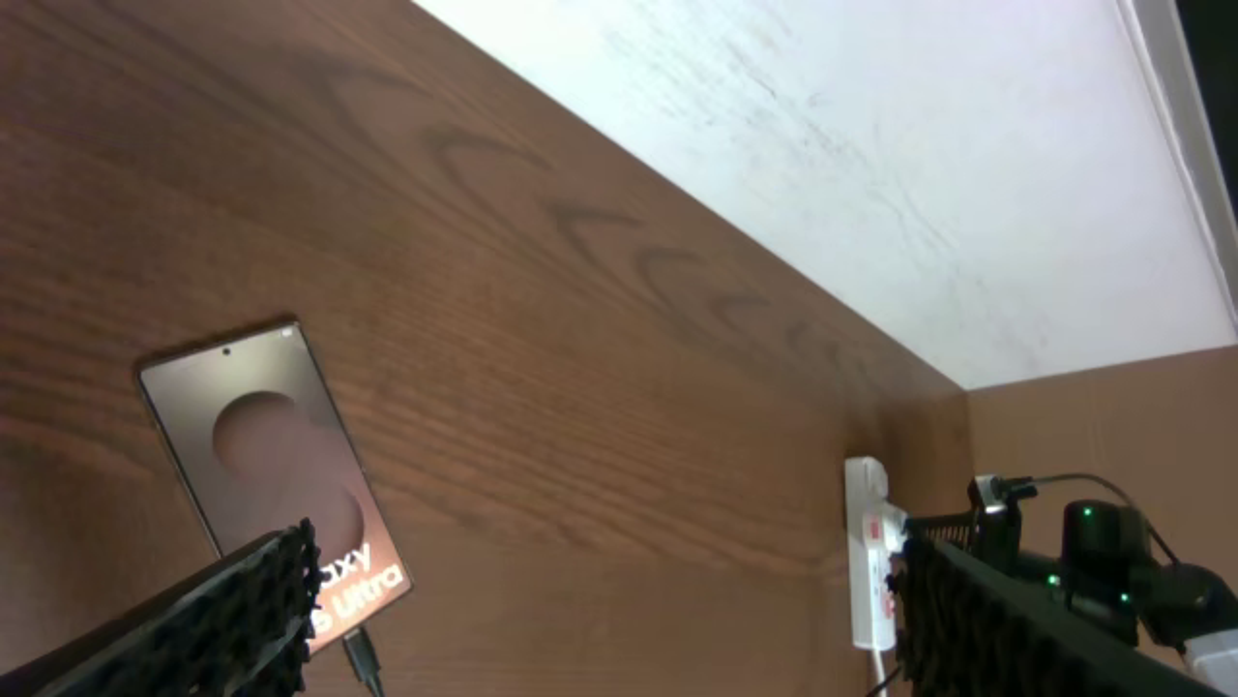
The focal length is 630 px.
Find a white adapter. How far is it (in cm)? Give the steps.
Pixel: (875, 519)
Endpoints: (876, 459), (876, 649)
Size in pixels = 649 − 459 = 190 px
Actual size ≈ 20.6 cm
Distance from the camera = focal length × actual size ÷ size in pixels = 630 × 20.6 ÷ 190 = 68.3 cm
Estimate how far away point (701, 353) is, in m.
0.601
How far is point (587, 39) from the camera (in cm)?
47.9
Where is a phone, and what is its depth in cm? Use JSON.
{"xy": [238, 397], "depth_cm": 31.5}
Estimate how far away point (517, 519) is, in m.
0.421
